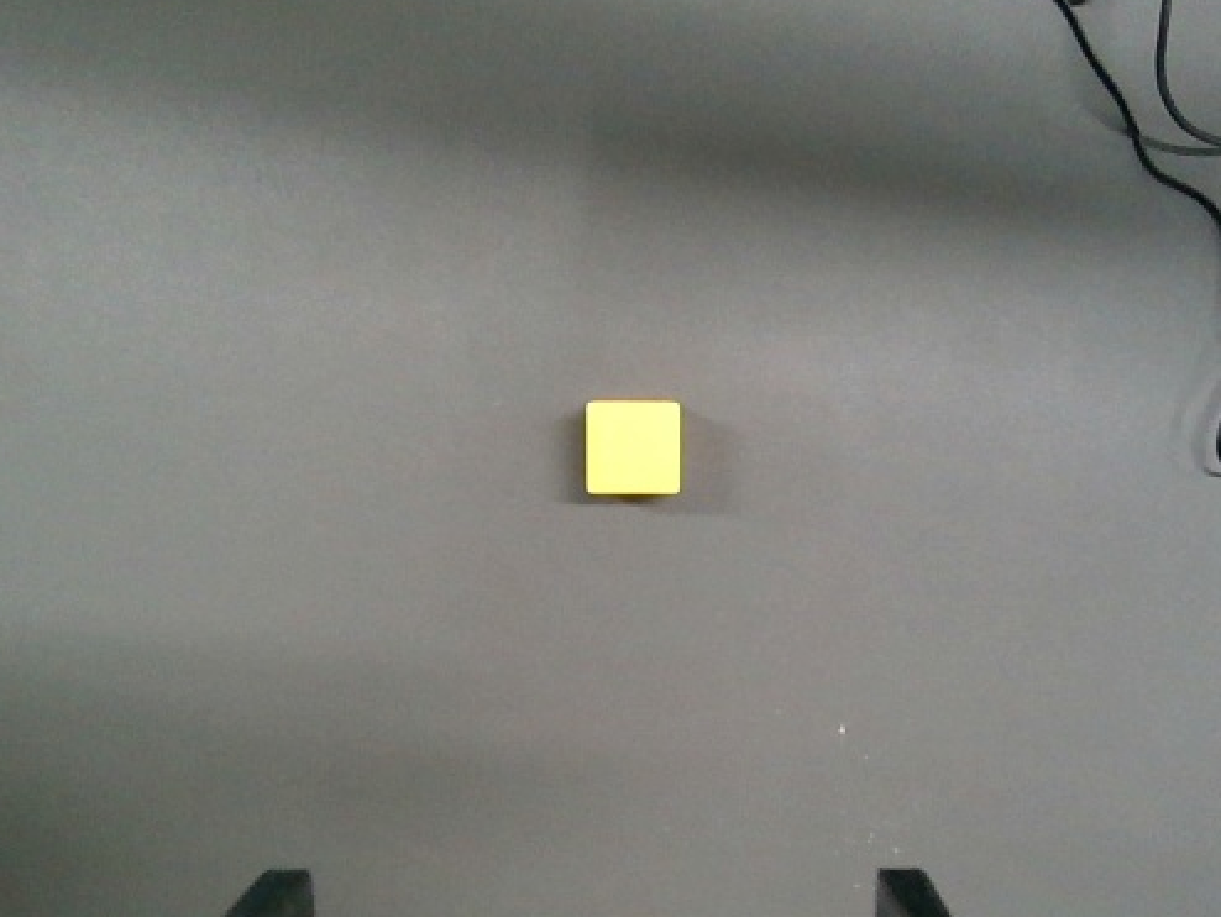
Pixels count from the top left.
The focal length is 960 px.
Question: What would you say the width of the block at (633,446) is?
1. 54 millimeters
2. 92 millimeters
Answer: 1.

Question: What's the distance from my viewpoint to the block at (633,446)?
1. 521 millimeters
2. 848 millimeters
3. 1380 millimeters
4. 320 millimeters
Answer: 1.

